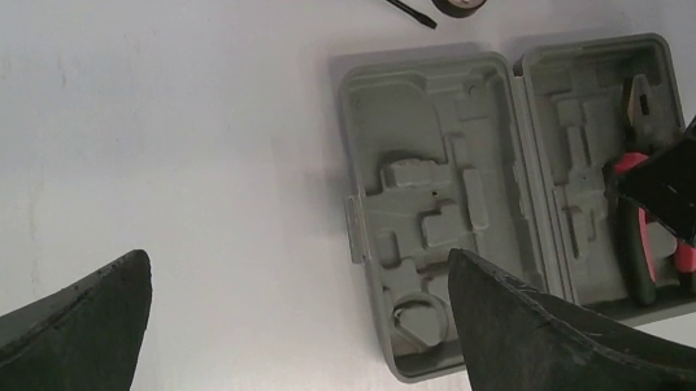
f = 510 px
<question>Would a small pan to the left move the grey case at (479, 157) closer to the edge of the picture?</question>
<answer>Yes</answer>
<question>Which edge of the pliers at (633, 246), left or right as the camera sees it, should a person grab to hold it at the end farthest from the gripper?</question>
<answer>Right</answer>
<question>Suppose a camera move to centre the pliers at (633, 246) is too large. Which side of centre will the pliers at (633, 246) end up on, left or right?</question>
<answer>Left</answer>
